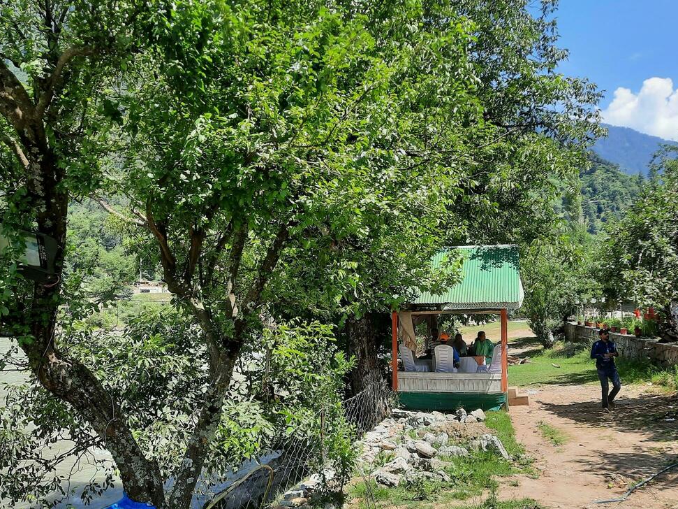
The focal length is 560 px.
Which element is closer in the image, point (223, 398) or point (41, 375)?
point (41, 375)

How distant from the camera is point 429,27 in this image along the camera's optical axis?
1279 cm

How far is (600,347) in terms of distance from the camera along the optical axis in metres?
12.5

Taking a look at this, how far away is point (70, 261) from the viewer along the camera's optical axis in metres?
5.15

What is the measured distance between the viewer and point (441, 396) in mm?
12769

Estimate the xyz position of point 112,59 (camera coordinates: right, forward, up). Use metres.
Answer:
(-1.96, 4.92, 1.68)

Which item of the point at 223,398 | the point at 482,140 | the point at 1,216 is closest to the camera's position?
the point at 1,216

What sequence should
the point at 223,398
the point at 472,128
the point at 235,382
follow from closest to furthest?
the point at 223,398
the point at 235,382
the point at 472,128

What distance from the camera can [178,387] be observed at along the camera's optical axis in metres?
7.51

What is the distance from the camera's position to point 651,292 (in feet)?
41.1

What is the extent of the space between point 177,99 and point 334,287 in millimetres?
2198

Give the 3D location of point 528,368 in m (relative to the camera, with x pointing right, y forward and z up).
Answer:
(7.54, 22.22, -4.56)

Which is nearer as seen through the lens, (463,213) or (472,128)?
(472,128)

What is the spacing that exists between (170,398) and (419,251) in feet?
16.0

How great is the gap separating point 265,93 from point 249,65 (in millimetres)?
556

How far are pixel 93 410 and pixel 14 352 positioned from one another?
1055mm

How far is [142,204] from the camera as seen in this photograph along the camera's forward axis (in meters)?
4.99

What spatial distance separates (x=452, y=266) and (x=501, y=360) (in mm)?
2687

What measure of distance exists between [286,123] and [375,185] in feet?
5.13

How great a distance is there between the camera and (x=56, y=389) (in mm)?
4559

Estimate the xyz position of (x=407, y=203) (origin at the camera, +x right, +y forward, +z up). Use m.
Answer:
(0.92, 7.59, 0.68)

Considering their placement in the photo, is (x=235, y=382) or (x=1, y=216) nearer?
(x=1, y=216)

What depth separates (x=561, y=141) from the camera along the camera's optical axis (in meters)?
16.2
